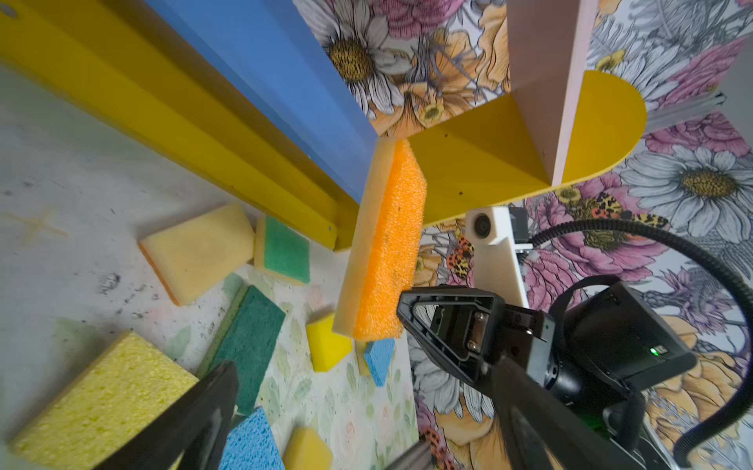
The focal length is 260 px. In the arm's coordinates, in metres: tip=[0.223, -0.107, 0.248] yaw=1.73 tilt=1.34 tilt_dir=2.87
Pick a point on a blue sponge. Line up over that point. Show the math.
Blue sponge: at (252, 452)
Going straight down, the gripper lands at: (79, 404)
Offset right in the picture ≈ 0.160 m
Offset up in the picture ≈ -0.032 m
Picture right, in the arm's axes = (cos(yaw), sin(yaw)) = (cos(1.73), sin(1.73)) = (-0.159, 0.987)
Picture up, in the arm's axes = (-sin(yaw), cos(yaw)) = (-0.987, -0.159)
Move = offset right × picture right + offset up × picture up = 0.160 × (-0.159, 0.987) + (-0.032) × (-0.987, -0.159) = (0.006, 0.163) m
Goal = tip + move = (0.223, -0.107) + (0.006, 0.163) = (0.229, 0.056) m
Length of the move = √(0.006² + 0.163²) = 0.163 m
Already lined up (within 0.02 m)? 0.163 ≥ 0.02, so no
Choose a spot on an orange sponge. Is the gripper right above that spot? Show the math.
Orange sponge: at (380, 270)
Going straight down, the gripper lands at: (79, 404)
Offset right in the picture ≈ 0.032 m
Offset up in the picture ≈ 0.057 m
Picture right, in the arm's axes = (cos(yaw), sin(yaw)) = (cos(1.73), sin(1.73)) = (-0.159, 0.987)
Picture up, in the arm's axes = (-sin(yaw), cos(yaw)) = (-0.987, -0.159)
Move = offset right × picture right + offset up × picture up = 0.032 × (-0.159, 0.987) + 0.057 × (-0.987, -0.159) = (-0.061, 0.023) m
Goal = tip + move = (0.223, -0.107) + (-0.061, 0.023) = (0.162, -0.084) m
Length of the move = √((-0.061)² + 0.023²) = 0.065 m
Lined up (within 0.02 m)? 0.065 ≥ 0.02, so no
